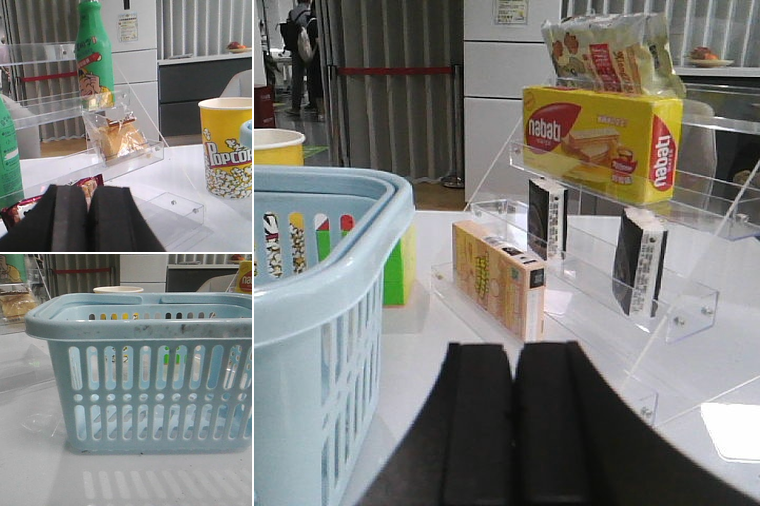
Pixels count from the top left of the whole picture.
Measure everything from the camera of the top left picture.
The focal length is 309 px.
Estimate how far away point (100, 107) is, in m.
0.546
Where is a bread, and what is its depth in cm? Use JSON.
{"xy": [117, 139], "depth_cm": 50.3}
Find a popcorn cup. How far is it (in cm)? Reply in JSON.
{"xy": [232, 148], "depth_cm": 56.0}
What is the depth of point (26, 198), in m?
0.374
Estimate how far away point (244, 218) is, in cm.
52.2
